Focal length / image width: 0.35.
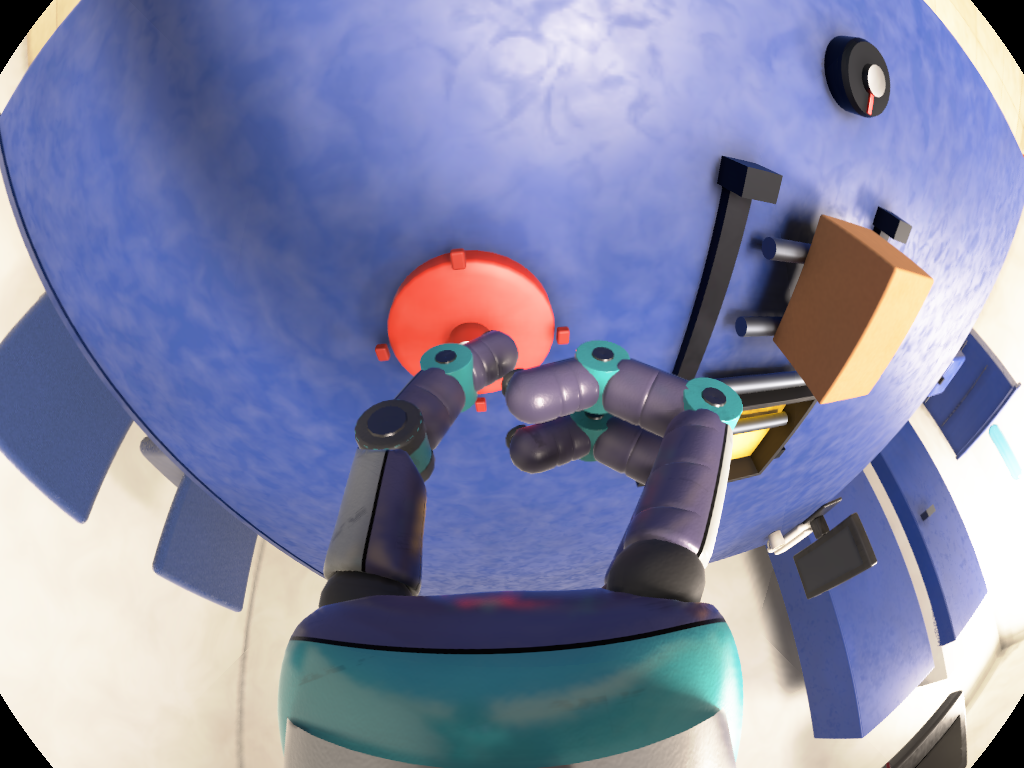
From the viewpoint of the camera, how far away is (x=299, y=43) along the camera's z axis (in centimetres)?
12.7

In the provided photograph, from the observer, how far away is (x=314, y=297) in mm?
270

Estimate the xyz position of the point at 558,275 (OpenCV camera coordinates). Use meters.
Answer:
(0.037, -0.087, 0.279)

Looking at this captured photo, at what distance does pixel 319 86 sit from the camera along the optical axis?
0.154 meters

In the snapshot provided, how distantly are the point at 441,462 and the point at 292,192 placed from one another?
1.167 feet

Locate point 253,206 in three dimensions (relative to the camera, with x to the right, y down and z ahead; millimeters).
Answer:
(-199, -136, 204)

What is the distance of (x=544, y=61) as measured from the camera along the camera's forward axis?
16.1cm

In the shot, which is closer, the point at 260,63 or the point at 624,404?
the point at 624,404

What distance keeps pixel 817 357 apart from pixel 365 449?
1.114 feet

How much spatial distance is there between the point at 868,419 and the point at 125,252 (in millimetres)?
1260

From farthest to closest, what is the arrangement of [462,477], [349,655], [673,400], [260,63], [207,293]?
[462,477], [207,293], [260,63], [673,400], [349,655]

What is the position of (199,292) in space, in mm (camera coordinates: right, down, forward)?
(-296, -87, 243)

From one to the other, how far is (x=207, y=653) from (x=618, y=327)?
2655 millimetres

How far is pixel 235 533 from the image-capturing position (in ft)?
3.099

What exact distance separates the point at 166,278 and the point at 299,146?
7.94 inches

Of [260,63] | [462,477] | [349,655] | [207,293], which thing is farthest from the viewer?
[462,477]

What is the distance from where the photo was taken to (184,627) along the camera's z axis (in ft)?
3.512

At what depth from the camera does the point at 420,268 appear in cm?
25.7

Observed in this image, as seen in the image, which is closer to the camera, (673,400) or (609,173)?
(673,400)

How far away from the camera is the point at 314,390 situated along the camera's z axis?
34.7 cm

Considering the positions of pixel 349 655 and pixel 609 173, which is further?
pixel 609 173

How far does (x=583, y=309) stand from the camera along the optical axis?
0.998 ft

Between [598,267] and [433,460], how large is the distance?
235mm
